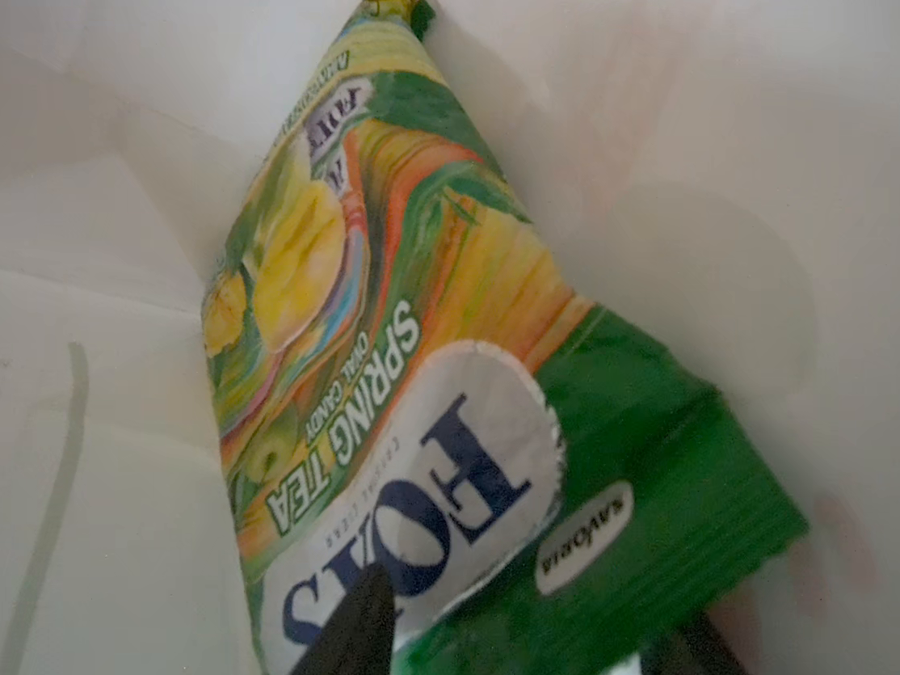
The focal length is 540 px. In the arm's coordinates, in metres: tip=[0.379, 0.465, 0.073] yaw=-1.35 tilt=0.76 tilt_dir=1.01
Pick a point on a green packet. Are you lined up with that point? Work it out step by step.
Green packet: at (466, 431)
Where the gripper would land if lowered vertically: (510, 591)
Offset right in the picture ≈ -0.006 m
Offset up in the picture ≈ 0.026 m
Picture right, in the arm's axes = (cos(yaw), sin(yaw)) = (cos(-1.35), sin(-1.35)) = (0.219, -0.976)
Picture up, in the arm's axes = (-sin(yaw), cos(yaw)) = (0.976, 0.219)
Move = offset right · picture right + offset up · picture up = -0.006 · (0.219, -0.976) + 0.026 · (0.976, 0.219) = (0.024, 0.012) m
Goal = tip + move = (0.379, 0.465) + (0.024, 0.012) = (0.403, 0.477) m
Distance to move = √(0.024² + 0.012²) = 0.027 m
Lined up (within 0.02 m)? 0.027 ≥ 0.02, so no
